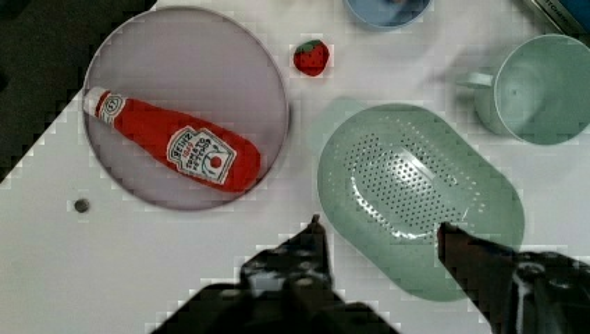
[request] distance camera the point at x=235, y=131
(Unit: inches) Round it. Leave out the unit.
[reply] 22
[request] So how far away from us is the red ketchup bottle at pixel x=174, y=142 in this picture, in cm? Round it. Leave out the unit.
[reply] 49
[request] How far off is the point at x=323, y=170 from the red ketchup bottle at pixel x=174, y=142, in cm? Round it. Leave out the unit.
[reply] 17
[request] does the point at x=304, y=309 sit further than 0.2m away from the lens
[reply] no
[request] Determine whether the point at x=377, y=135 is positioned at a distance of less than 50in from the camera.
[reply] yes
